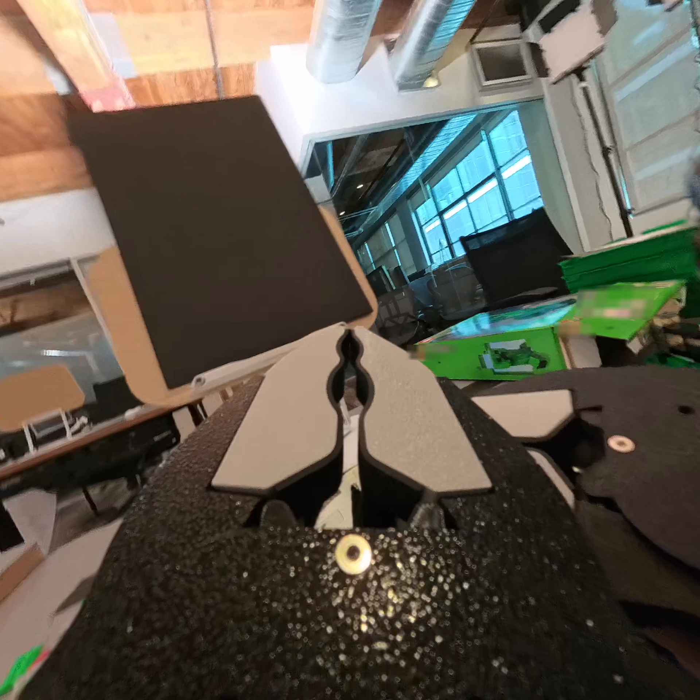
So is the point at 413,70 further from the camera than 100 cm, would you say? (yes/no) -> yes
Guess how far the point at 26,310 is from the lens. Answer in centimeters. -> 307.9 cm
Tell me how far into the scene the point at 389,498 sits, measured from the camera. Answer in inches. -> 2.8 in
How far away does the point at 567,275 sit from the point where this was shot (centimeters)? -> 55.6 cm
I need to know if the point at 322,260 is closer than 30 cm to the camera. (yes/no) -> no
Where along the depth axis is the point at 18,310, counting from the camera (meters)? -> 3.057 m
